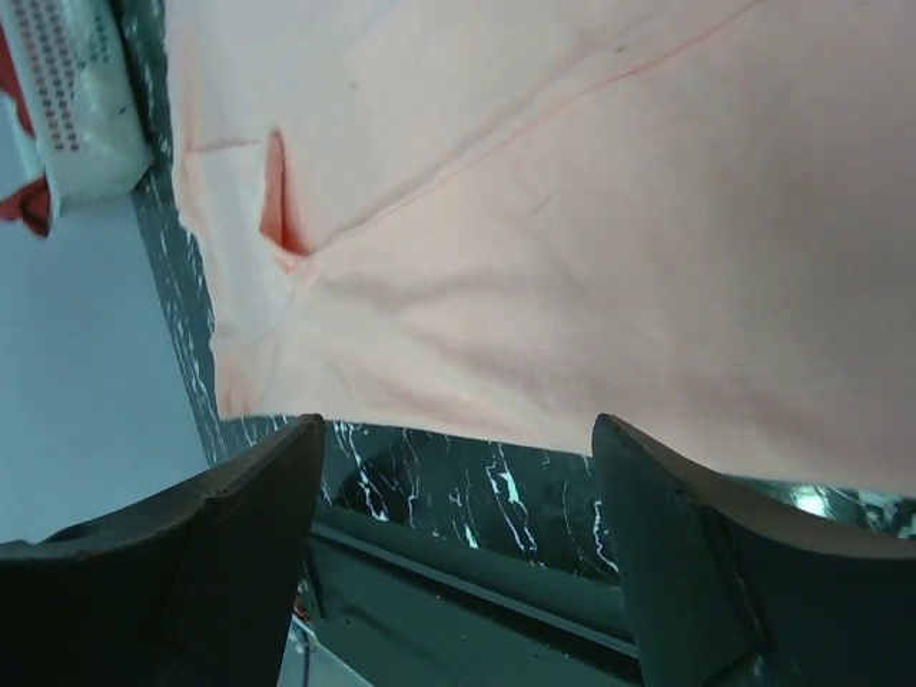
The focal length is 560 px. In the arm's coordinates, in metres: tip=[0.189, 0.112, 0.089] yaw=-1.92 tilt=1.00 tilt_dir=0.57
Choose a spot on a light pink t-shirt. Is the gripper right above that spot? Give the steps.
Light pink t-shirt: at (504, 221)
Where the gripper would land: (631, 358)
Gap right in the picture ≈ -0.060 m
Gap up in the picture ≈ 0.043 m
Picture right, in the arm's axes = (cos(yaw), sin(yaw)) = (cos(-1.92), sin(-1.92)) = (-0.342, -0.940)
Picture up, in the arm's axes = (-sin(yaw), cos(yaw)) = (0.940, -0.342)
Move = gap right · picture right + gap up · picture up = -0.060 · (-0.342, -0.940) + 0.043 · (0.940, -0.342) = (0.061, 0.042) m
Target = tip + move = (0.189, 0.112) + (0.061, 0.042) = (0.250, 0.154) m
Length of the move = √(0.061² + 0.042²) = 0.074 m
Lined up (within 0.02 m)? 0.074 ≥ 0.02, so no
